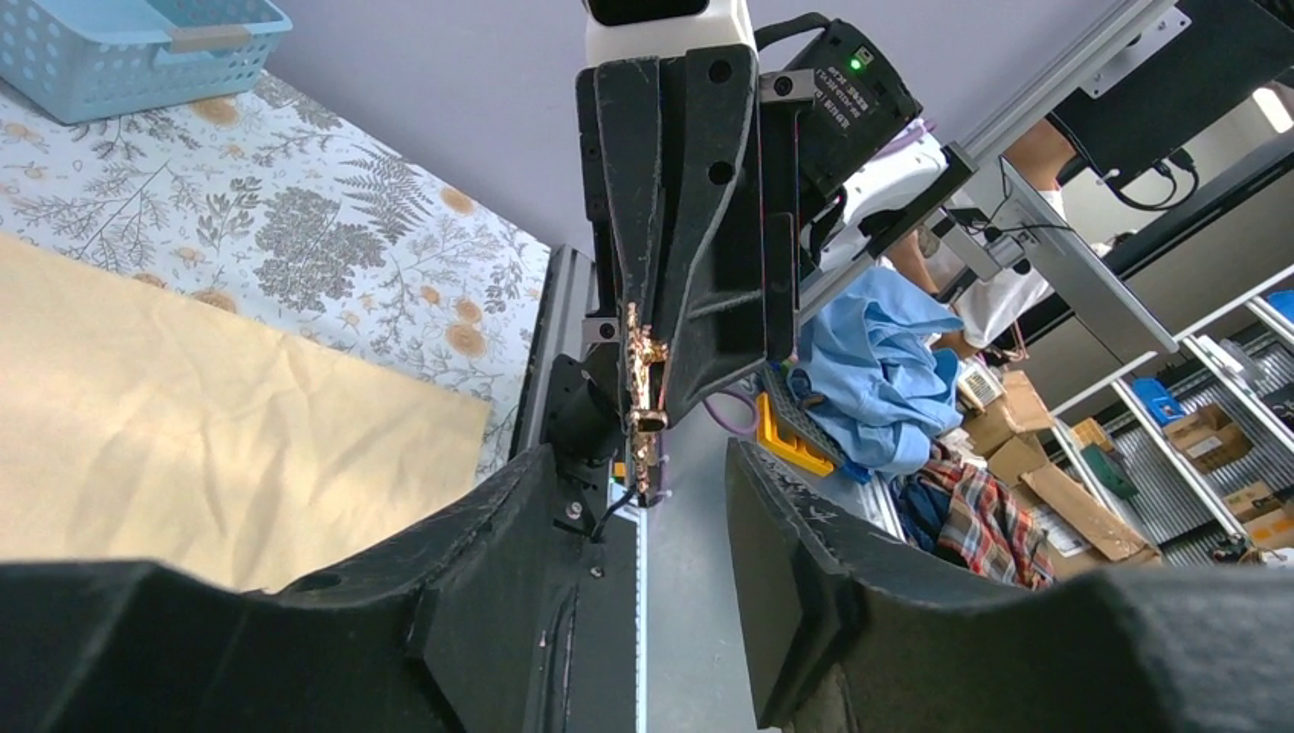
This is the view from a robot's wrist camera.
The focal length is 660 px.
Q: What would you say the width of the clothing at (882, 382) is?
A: ~0.236m.
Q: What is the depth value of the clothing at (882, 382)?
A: ~0.877m.
